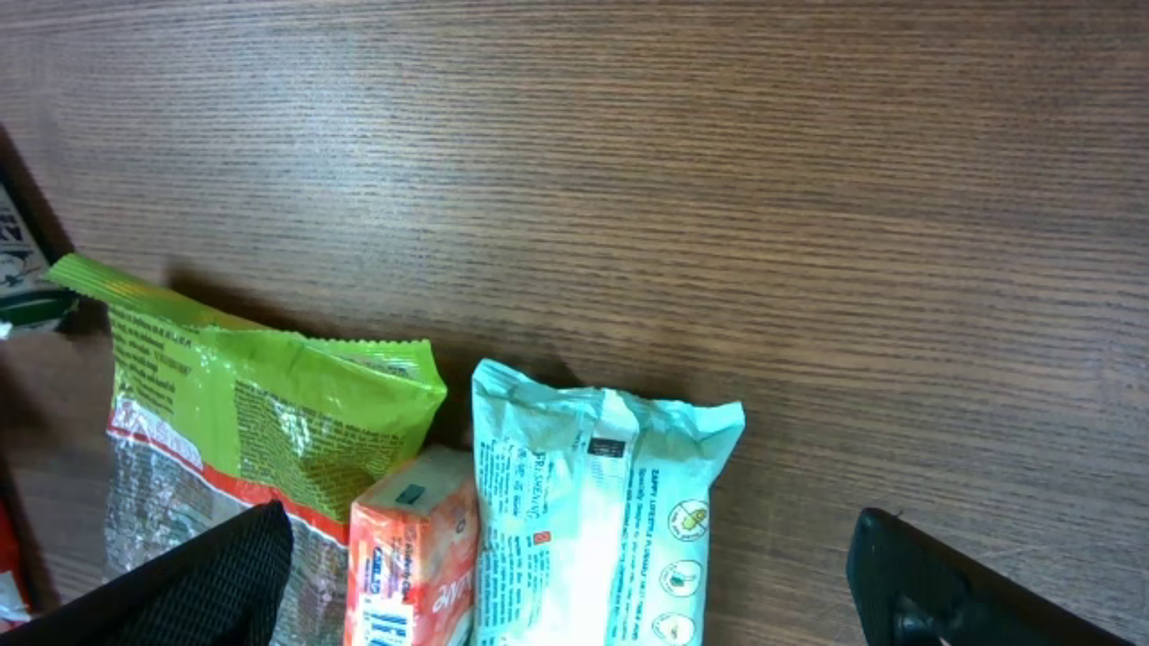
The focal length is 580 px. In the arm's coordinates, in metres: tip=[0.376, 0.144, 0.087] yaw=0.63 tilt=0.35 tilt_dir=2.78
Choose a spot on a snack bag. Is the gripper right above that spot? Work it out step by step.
Snack bag: at (600, 460)
Going straight down, the gripper lands at: (619, 408)
Offset right in the image ≈ -0.005 m
Offset up in the image ≈ -0.011 m
Image right, in the arm's axes = (cos(yaw), sin(yaw)) = (cos(0.63), sin(0.63)) = (0.808, 0.589)
Image up, in the arm's axes = (-sin(yaw), cos(yaw)) = (-0.589, 0.808)
Move = offset right × image right + offset up × image up = -0.005 × (0.808, 0.589) + (-0.011) × (-0.589, 0.808) = (0.002, -0.012) m
Target = tip + move = (0.376, 0.144) + (0.002, -0.012) = (0.378, 0.132) m
Length of the move = √(0.002² + (-0.012)²) = 0.012 m
Lined up (within 0.02 m)? 0.012 < 0.02, so yes
